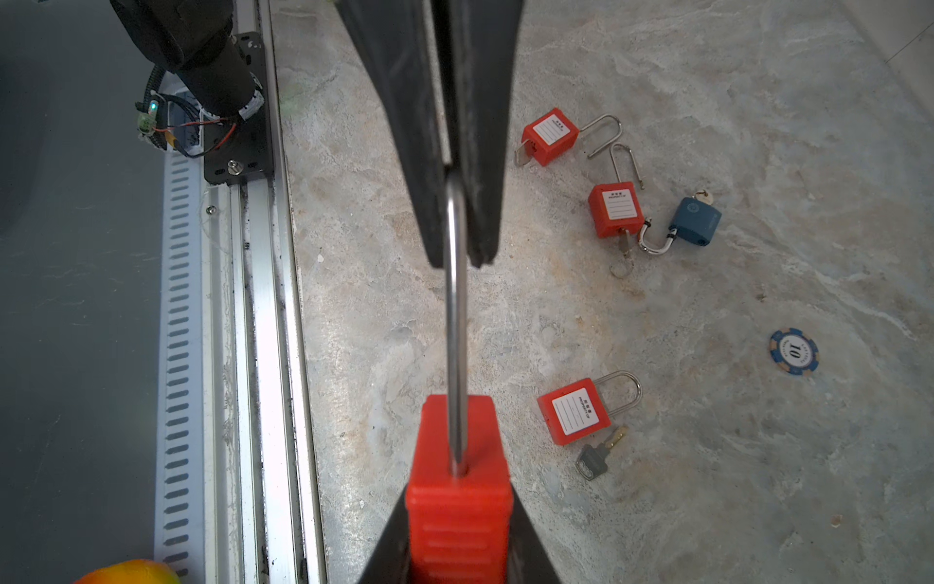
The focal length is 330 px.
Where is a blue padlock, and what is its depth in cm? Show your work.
Pixel: (694, 223)
Endpoints: (686, 241), (703, 202)
Span in pixels = √((703 − 686)² + (241 − 202)²) = 43 px
Actual span ≈ 4.0 cm
Distance = focal length × actual span / span in pixels = 330 × 4.0 / 43 = 30.7 cm
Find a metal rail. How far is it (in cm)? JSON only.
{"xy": [263, 354], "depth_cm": 30.7}
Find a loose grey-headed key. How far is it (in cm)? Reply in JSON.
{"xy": [596, 458], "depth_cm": 27.5}
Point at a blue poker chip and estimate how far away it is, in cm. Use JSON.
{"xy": [793, 352], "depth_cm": 29.4}
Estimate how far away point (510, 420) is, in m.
0.287
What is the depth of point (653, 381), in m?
0.293
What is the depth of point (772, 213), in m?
0.335
